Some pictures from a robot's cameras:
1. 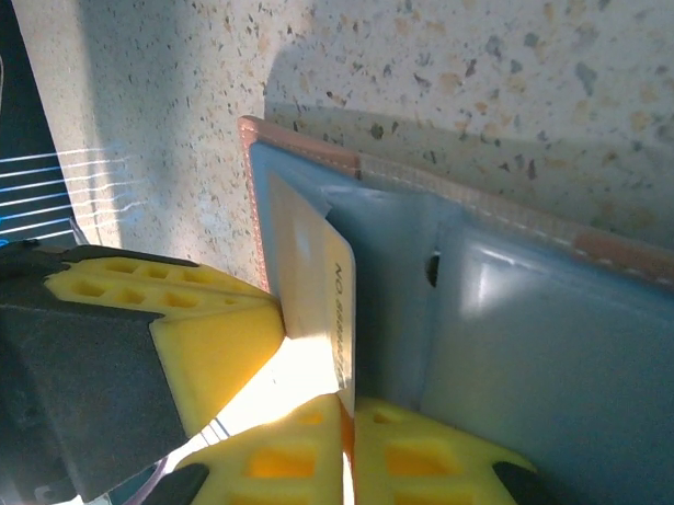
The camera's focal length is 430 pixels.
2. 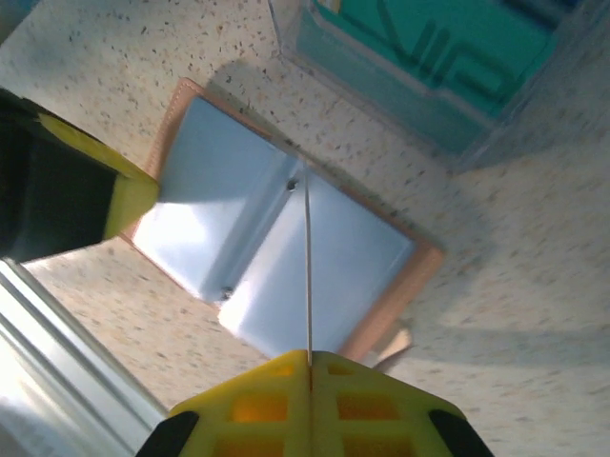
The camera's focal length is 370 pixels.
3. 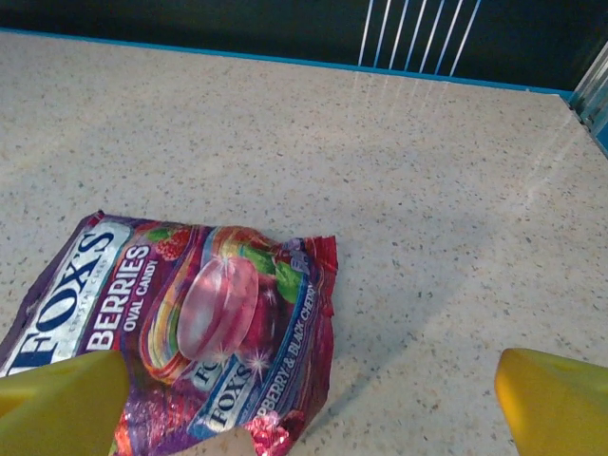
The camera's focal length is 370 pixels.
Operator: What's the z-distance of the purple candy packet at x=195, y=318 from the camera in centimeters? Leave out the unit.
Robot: 15.9
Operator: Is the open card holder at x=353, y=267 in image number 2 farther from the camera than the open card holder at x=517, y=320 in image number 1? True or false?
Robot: True.
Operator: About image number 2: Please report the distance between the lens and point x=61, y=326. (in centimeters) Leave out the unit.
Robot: 26.0
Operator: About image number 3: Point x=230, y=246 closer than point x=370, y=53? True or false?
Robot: True.
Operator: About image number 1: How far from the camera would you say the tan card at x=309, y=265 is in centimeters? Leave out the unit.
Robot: 10.5
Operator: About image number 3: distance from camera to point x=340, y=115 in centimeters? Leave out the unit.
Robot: 34.2
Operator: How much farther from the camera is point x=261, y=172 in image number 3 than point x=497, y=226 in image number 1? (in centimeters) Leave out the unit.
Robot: 21.3
